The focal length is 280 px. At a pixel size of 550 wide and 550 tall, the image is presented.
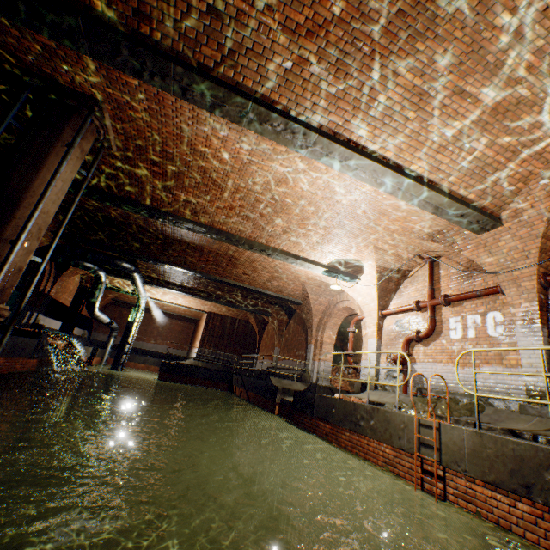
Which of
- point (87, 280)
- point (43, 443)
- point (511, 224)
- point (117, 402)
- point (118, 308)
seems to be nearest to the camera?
point (511, 224)

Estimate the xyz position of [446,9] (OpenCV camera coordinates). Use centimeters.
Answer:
(212, -328, 340)

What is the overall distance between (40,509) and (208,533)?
18.5 feet

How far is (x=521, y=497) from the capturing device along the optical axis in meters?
3.77

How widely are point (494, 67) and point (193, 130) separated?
5107 mm

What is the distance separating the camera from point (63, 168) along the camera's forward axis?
200 inches

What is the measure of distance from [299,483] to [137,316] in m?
16.9

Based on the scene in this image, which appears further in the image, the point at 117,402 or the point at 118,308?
the point at 118,308

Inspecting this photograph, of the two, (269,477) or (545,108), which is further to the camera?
(269,477)

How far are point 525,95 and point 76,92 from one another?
778 cm

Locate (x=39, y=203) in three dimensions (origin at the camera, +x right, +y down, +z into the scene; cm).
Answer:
(-406, -124, 475)

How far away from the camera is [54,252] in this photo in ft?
44.9

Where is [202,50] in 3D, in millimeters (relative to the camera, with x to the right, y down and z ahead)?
(-1077, -3333, 4078)

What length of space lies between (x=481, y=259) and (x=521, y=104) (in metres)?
3.76

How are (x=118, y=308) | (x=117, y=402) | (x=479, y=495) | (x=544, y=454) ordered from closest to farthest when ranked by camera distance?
(x=544, y=454)
(x=479, y=495)
(x=117, y=402)
(x=118, y=308)

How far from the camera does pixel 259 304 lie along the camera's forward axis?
18.6 meters

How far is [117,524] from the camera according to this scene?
30.9ft

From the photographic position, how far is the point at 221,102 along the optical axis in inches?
181

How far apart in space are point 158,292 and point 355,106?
776 inches

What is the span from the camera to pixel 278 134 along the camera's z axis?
4988 mm

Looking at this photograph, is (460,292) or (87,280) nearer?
(460,292)

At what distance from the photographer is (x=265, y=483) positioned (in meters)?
10.9

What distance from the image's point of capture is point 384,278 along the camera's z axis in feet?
32.4
